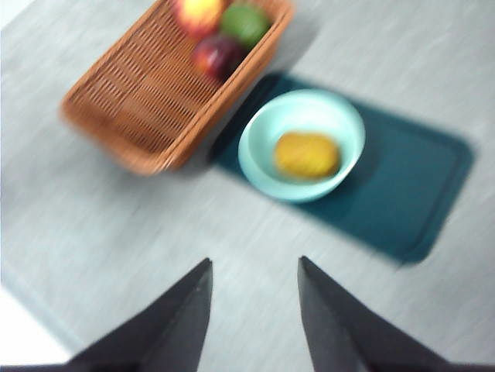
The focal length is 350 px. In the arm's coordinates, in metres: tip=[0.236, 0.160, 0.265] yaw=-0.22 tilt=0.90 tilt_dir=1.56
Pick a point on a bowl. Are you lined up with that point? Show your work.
Bowl: pixel (256, 151)
Spot straight below the gripper: (315, 339)
Gap right in the image: about -0.045 m
Gap up in the image: about 0.184 m
Image right, in the arm's axes = (cos(yaw), sin(yaw)) = (cos(-0.22), sin(-0.22)) = (0.976, -0.218)
Image up, in the arm's axes = (-sin(yaw), cos(yaw)) = (0.218, 0.976)
Move = gap right * image right + gap up * image up = -0.045 * (0.976, -0.218) + 0.184 * (0.218, 0.976) = (-0.004, 0.189) m
Target = tip + move = (0.236, 0.160) + (-0.004, 0.189) = (0.232, 0.349) m
Length of the move = sqrt((-0.004)^2 + 0.189^2) = 0.189 m
Lined up (within 0.02 m)? 0.189 >= 0.02, so no
